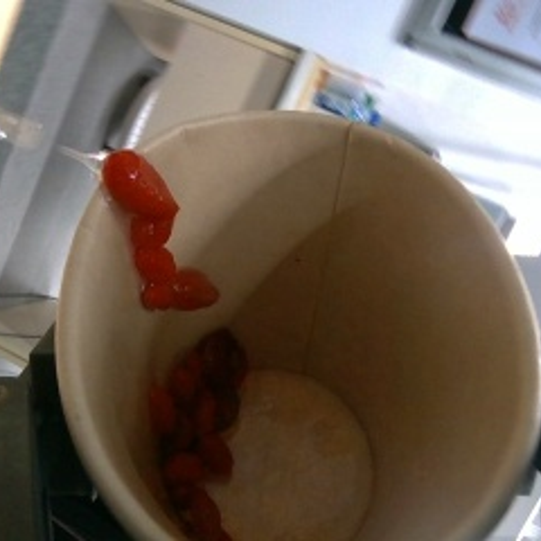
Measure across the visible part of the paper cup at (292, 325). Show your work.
True size ≈ 7.2 cm
Opposite edges: (57, 325), (535, 325)
Size in pixels = 535 - 57 = 478 px
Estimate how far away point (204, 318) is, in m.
0.142
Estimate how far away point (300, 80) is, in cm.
133.9
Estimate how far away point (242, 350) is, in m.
0.159
